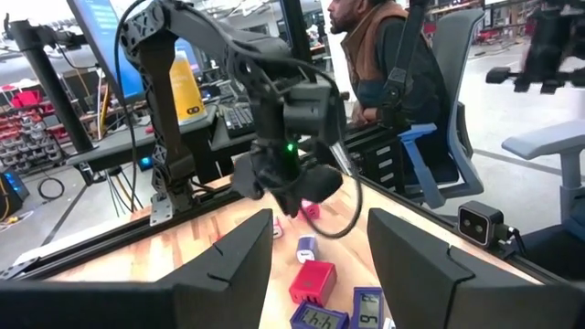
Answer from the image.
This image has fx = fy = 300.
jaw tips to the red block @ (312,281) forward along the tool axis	212 millimetres.
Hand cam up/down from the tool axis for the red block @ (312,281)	Down.
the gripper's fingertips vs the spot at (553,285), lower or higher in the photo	Higher.
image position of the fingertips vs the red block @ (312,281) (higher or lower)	Higher.
